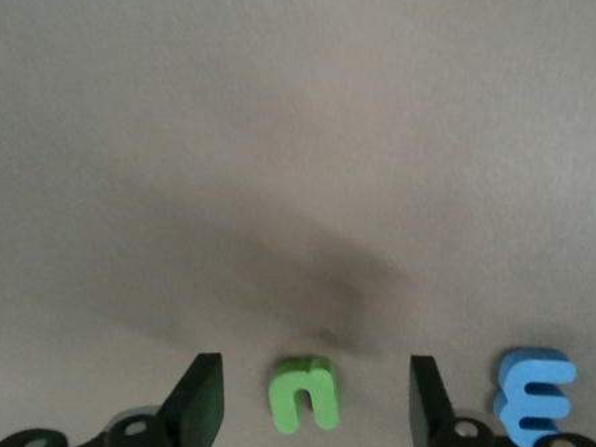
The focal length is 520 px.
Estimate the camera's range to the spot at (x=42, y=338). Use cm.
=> 19.4 cm
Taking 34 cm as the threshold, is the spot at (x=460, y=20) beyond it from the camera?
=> No
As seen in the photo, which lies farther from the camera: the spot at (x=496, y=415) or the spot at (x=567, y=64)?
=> The spot at (x=496, y=415)
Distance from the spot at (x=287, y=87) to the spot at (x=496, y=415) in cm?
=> 13.1 cm
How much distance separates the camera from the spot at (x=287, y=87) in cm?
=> 16.1 cm
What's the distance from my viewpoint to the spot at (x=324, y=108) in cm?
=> 16.1 cm
